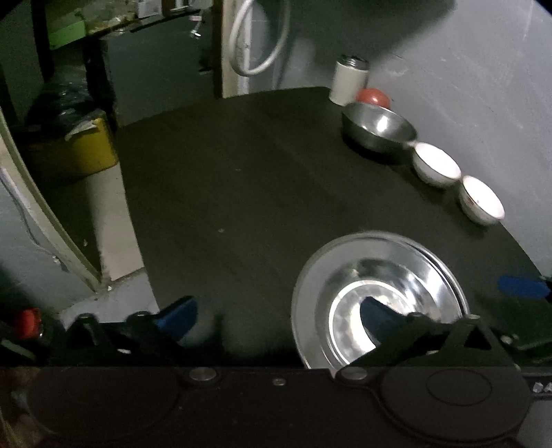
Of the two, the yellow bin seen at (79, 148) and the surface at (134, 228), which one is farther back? The yellow bin seen at (79, 148)
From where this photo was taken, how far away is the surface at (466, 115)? Approx. 12 inches
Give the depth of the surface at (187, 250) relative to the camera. Approx. 9 inches
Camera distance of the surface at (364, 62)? Approx. 16 inches
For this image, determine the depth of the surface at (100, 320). Approx. 34 inches
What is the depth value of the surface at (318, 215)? Approx. 11 inches
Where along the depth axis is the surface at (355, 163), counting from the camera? Approx. 14 inches
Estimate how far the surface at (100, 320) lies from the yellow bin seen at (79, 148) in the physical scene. Approx. 41 inches
